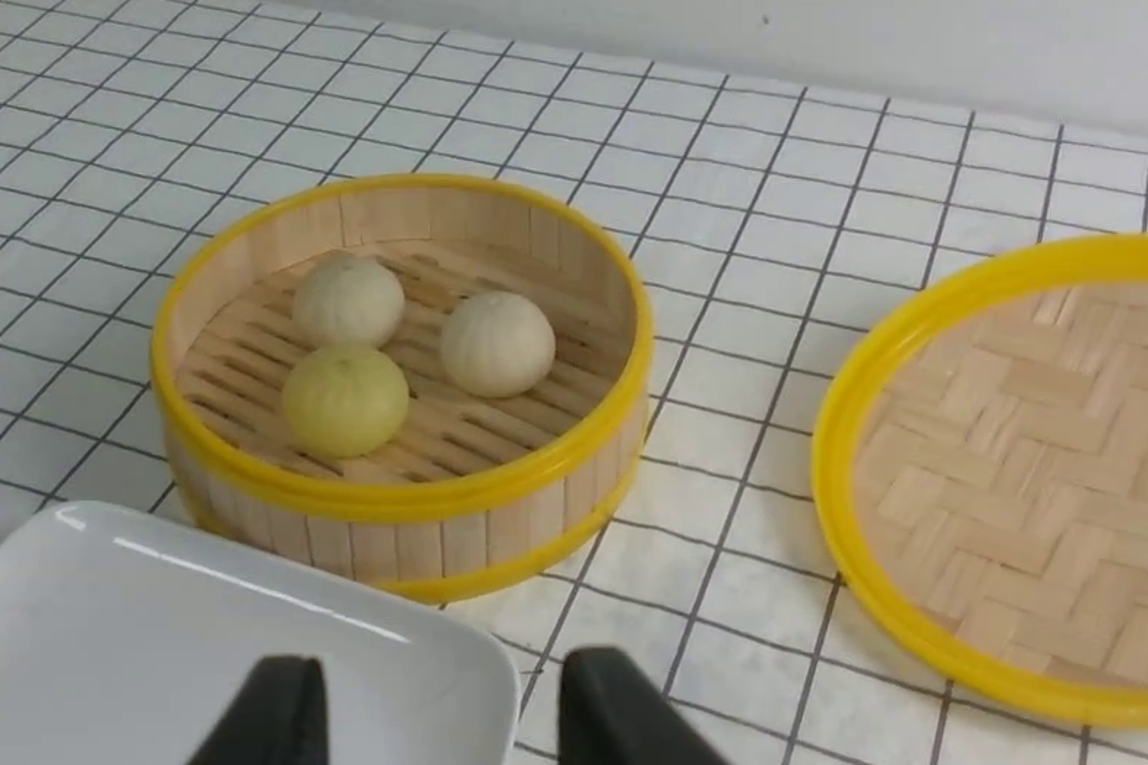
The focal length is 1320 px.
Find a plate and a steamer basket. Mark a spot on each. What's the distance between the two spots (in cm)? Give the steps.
Plate: at (28, 724), depth ≈ 51.9 cm
Steamer basket: at (445, 517), depth ≈ 51.6 cm
Difference across the image ≈ 18.2 cm
Depth difference = 51.9 − 51.6 = 0.3 cm
Straight-line distance = √(difference across the image² + depth difference²) = √(18.2² + 0.3²) = 18.2 cm
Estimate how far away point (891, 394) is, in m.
0.575
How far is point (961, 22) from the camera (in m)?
0.767
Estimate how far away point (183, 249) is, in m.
0.757
